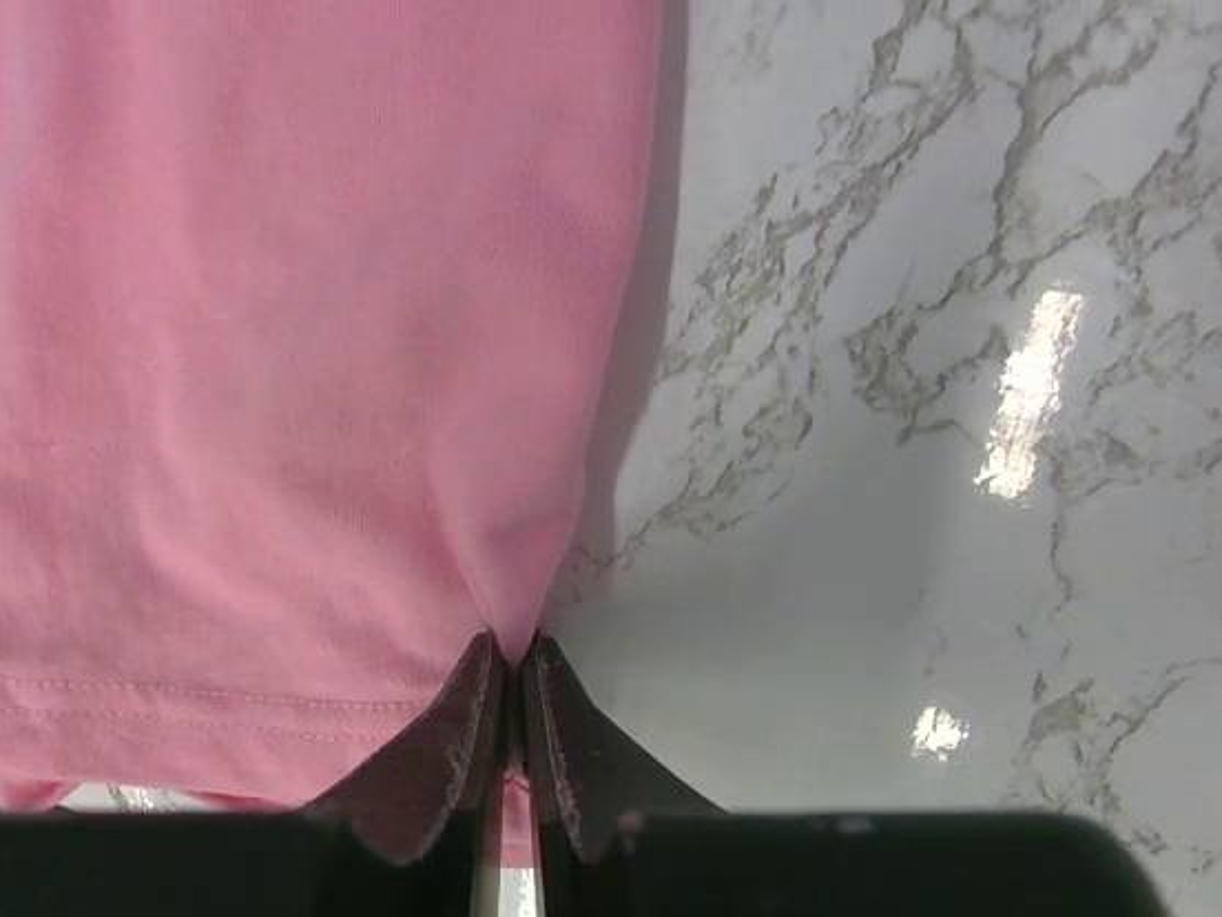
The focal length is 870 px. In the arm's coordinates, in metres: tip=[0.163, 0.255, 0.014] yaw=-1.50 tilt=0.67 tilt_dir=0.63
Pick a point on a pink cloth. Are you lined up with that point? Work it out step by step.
Pink cloth: pixel (222, 297)
Spot straight below the gripper: (519, 648)
Error right in the image: about -0.054 m
Error up in the image: about 0.059 m
Image right, in the arm's axes = (cos(yaw), sin(yaw)) = (cos(-1.50), sin(-1.50)) = (0.071, -0.997)
Image up, in the arm's axes = (-sin(yaw), cos(yaw)) = (0.997, 0.071)
Move = error right * image right + error up * image up = -0.054 * (0.071, -0.997) + 0.059 * (0.997, 0.071) = (0.055, 0.058) m
Goal = tip + move = (0.163, 0.255) + (0.055, 0.058) = (0.218, 0.313) m
Length of the move = sqrt(0.055^2 + 0.058^2) = 0.080 m
Lined up (within 0.02 m)? 0.080 >= 0.02, so no
